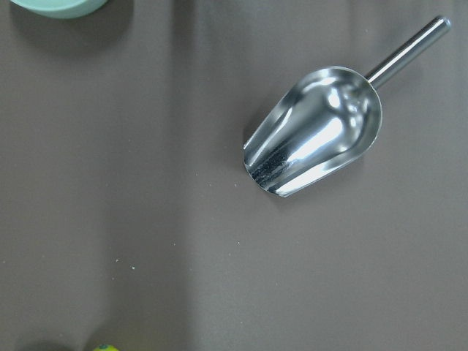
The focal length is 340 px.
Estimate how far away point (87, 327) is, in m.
0.368
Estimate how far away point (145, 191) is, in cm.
37.2
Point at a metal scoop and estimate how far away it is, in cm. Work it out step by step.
Location: (325, 122)
Edge pixels: (258, 184), (440, 16)
Span in pixels = √((440 - 258)² + (184 - 16)²) = 248 px
Physical span ≈ 24.1 cm
Distance = focal length × physical span / span in pixels = 340 × 24.1 / 248 = 33.0 cm
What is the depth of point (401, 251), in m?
0.377
